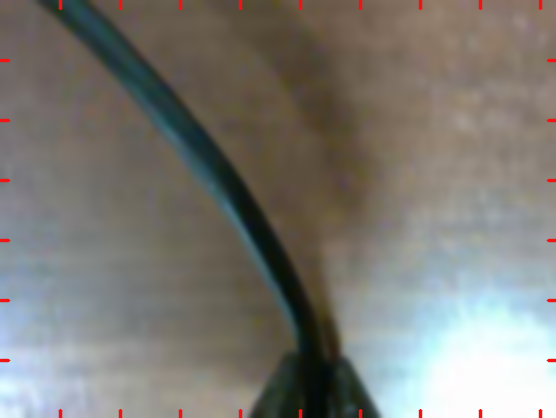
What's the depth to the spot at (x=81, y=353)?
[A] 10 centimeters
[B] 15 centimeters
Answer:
[A] 10 centimeters
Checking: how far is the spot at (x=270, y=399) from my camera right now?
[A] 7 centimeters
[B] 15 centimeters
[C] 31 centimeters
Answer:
[A] 7 centimeters
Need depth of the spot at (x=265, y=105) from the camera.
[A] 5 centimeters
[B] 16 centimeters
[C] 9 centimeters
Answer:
[C] 9 centimeters
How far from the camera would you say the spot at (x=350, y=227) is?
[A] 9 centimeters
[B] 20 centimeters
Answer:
[A] 9 centimeters
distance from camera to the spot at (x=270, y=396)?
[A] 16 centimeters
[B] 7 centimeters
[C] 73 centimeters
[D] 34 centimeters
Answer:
[B] 7 centimeters
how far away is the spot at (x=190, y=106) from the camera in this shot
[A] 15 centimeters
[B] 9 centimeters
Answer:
[B] 9 centimeters
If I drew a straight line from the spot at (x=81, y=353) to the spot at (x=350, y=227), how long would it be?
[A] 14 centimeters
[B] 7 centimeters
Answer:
[B] 7 centimeters
